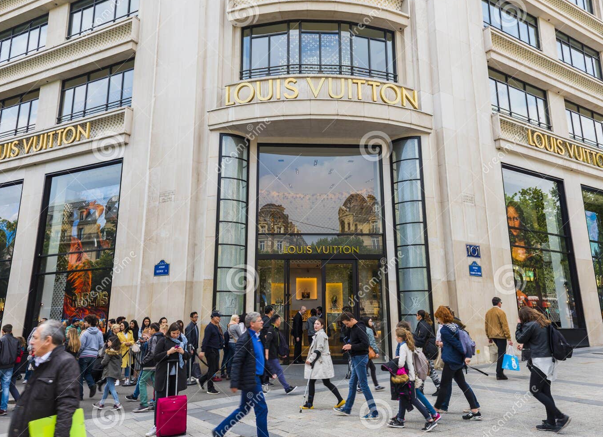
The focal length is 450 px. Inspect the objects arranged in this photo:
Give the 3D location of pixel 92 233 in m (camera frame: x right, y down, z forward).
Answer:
(-7.92, 0.58, 17.10)

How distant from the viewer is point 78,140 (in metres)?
17.8

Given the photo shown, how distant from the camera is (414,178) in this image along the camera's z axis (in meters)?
15.5

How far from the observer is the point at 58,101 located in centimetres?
1914

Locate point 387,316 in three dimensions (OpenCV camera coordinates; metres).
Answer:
(2.89, 3.27, 14.88)

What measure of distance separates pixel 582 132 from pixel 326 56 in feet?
45.8

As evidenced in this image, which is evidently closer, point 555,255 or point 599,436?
point 599,436

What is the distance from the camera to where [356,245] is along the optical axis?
15.5 metres

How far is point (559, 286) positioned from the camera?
718 inches

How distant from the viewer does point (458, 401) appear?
8.44 metres

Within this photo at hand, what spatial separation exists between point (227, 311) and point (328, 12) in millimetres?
10716

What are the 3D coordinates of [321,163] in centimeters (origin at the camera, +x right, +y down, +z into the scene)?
(72, -200, 1623)

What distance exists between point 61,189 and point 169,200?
635 cm

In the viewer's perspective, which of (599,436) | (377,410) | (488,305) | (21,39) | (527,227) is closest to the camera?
(599,436)

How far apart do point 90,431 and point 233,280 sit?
7.76 metres

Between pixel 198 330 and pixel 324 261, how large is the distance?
4741 millimetres

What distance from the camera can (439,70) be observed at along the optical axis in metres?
16.1

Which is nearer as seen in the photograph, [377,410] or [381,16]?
[377,410]

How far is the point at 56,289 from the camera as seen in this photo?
1725 cm

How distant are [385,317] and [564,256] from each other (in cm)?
940

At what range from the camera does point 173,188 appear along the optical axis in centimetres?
1498

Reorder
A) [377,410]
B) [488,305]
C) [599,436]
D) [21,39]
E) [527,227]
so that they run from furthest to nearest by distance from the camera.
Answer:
[21,39] > [527,227] > [488,305] > [377,410] > [599,436]

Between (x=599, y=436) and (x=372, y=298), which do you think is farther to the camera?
(x=372, y=298)
